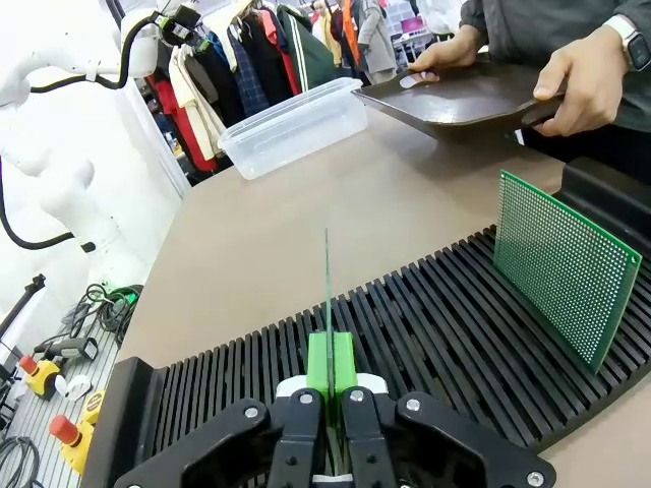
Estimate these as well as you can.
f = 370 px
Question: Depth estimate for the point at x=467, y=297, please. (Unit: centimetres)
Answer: 24.8 centimetres.

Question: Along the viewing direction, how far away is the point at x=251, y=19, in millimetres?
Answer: 1644 millimetres.

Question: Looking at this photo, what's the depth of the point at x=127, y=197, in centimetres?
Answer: 180.5 centimetres.

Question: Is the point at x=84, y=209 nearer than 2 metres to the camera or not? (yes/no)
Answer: Yes.

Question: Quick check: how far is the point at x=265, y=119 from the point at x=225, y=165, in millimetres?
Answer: 1290 millimetres.

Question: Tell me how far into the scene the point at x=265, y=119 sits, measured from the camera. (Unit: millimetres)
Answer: 864 millimetres.

